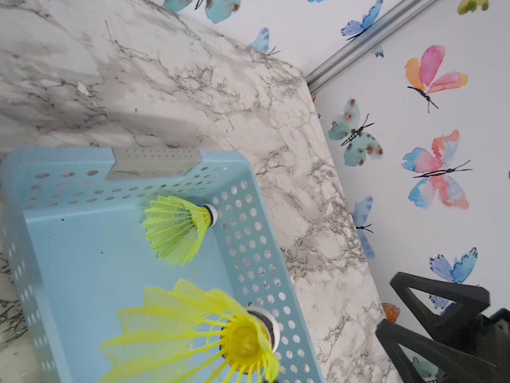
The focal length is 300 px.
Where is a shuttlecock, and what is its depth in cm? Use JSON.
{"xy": [178, 221], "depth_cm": 31.2}
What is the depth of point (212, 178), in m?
0.315
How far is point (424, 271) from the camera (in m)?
0.668
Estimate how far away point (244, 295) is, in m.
0.348
